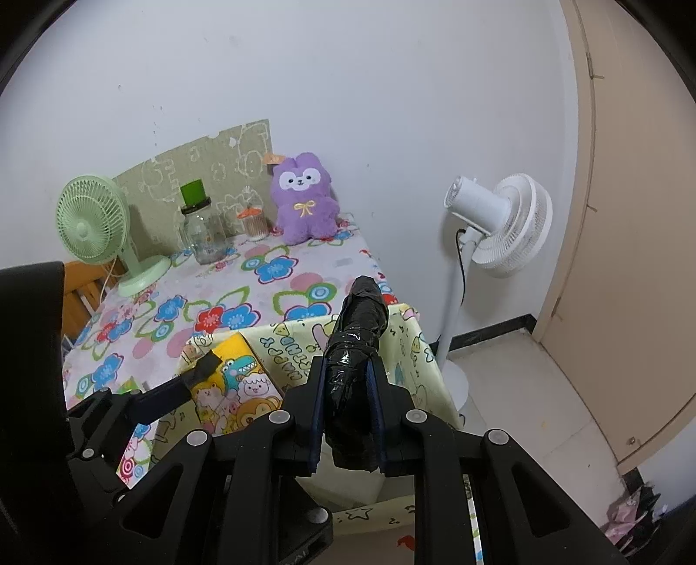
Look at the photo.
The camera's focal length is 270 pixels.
### Of the two, the surface at column 126, row 356 and the surface at column 280, row 155, which is closest to the camera?
Options: the surface at column 280, row 155 | the surface at column 126, row 356
the surface at column 126, row 356

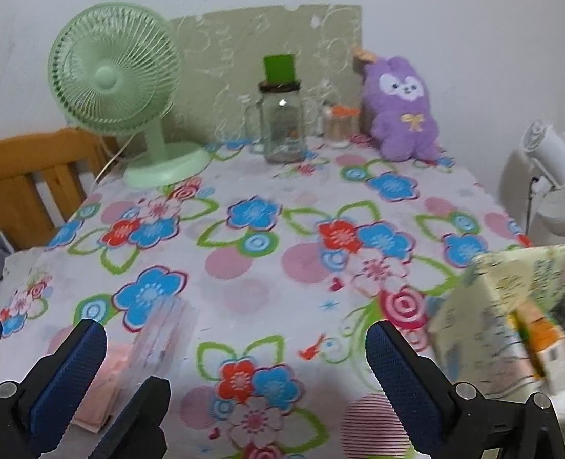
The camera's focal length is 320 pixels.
### Of the two, the surface at column 322, row 44 and the surface at column 145, row 409, which is closest to the camera?
Options: the surface at column 322, row 44 | the surface at column 145, row 409
the surface at column 145, row 409

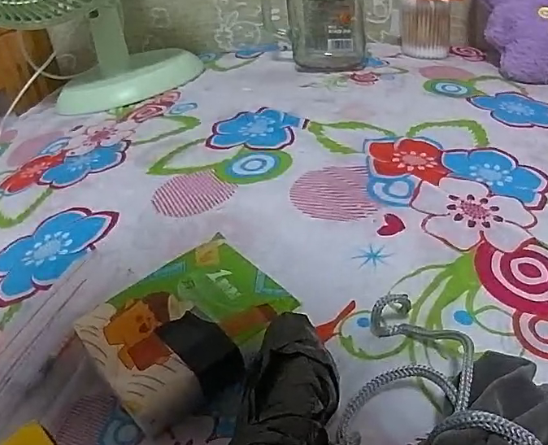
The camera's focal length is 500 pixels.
### Of the two, the surface at column 13, row 253 and the surface at column 82, row 184, which is closest to the camera?
Options: the surface at column 82, row 184 | the surface at column 13, row 253
the surface at column 13, row 253

